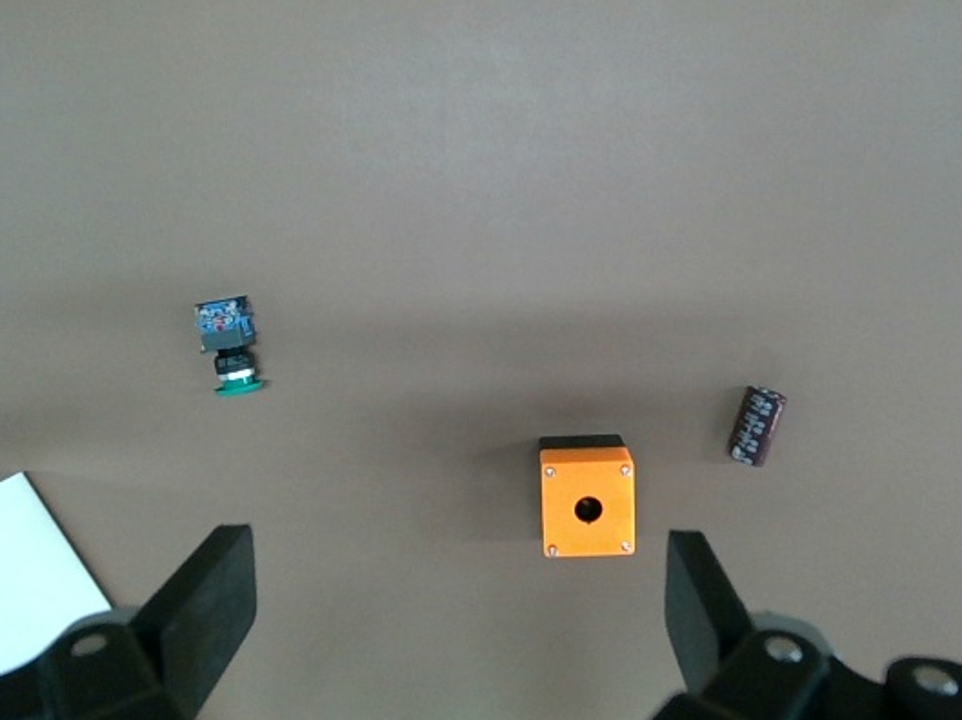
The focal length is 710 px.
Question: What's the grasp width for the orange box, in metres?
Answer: A gripper closing on the orange box needs an opening of about 0.072 m.

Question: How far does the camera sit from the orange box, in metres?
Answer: The camera sees the orange box at a depth of 0.550 m.

